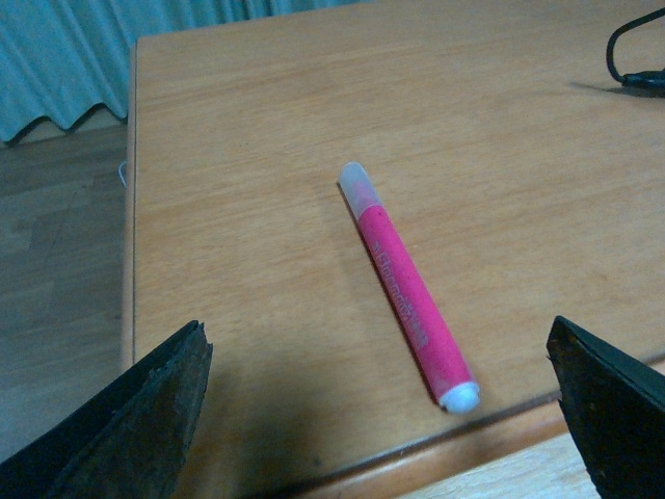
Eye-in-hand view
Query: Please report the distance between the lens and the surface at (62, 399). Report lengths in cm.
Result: 70.3
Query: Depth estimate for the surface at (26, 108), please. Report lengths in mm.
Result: 1099
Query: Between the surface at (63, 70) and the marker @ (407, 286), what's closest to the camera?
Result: marker @ (407, 286)
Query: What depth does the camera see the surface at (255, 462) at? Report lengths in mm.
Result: 136
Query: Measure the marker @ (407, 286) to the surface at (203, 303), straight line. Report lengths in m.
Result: 0.087
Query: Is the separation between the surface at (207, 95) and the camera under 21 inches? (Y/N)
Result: Y
